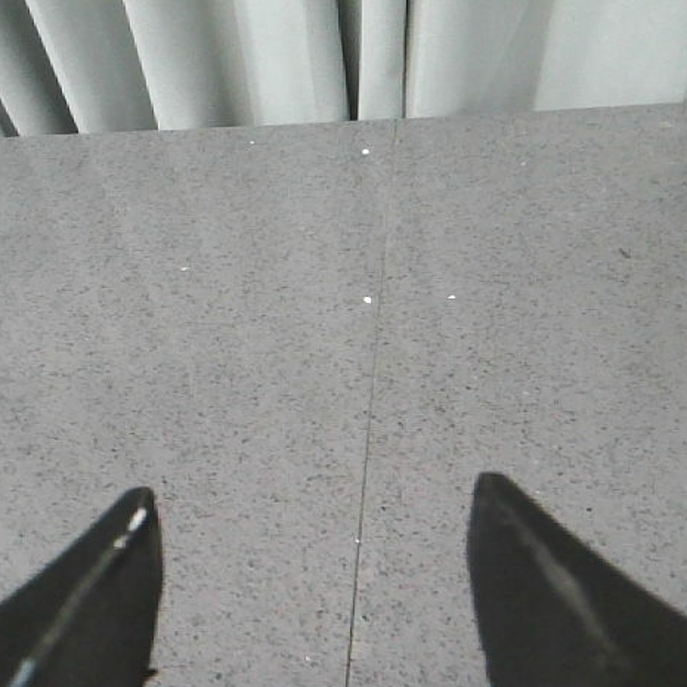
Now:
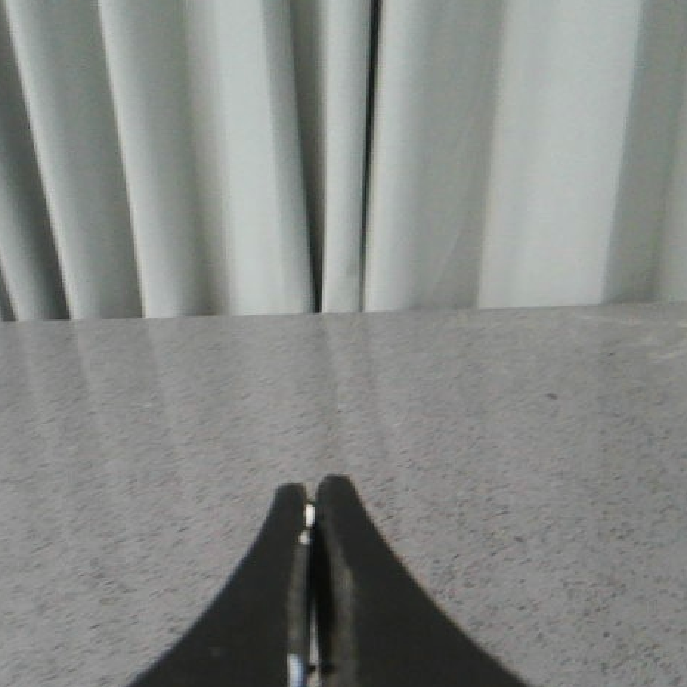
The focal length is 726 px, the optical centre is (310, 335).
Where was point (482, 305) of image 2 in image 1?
[544, 106]
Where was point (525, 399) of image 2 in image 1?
[593, 257]
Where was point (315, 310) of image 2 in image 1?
[350, 119]
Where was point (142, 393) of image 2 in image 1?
[176, 250]
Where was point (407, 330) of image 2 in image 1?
[458, 149]
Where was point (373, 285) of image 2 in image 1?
[419, 88]
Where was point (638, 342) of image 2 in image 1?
out of view
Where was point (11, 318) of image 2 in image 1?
[13, 134]
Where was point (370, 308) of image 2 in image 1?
[413, 114]
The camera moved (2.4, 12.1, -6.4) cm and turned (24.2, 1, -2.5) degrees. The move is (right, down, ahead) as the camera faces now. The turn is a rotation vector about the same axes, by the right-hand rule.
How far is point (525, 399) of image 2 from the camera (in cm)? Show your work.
Match in image 1: (593, 257)
Lens distortion: small
With the camera's turn undone = (593, 257) rotated by (-24.2, -1, 2.5) degrees = (588, 584)
Parallax in y = 584 - 399 = 185 px
Pixels from centre = 584 - 335 = 249 px
Depth = (focal length * move down - pixels from centre * move ahead) / parallax = (726 * 12.1 - 249 * (-6.4)) / 185 = (8784.6 - (-1593.6)) / 185 = 10378.2 / 185 = 56.1 cm
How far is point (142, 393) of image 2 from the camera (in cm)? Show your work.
Match in image 1: (176, 250)
Lens distortion: small
With the camera's turn undone = (176, 250) rotated by (-24.2, -1, 2.5) degrees = (154, 558)
Parallax in y = 558 - 393 = 165 px
Pixels from centre = 558 - 335 = 223 px
Depth = (focal length * move down - pixels from centre * move ahead) / parallax = (726 * 12.1 - 223 * (-6.4)) / 165 = (8784.6 - (-1427.2)) / 165 = 10211.8 / 165 = 61.9 cm
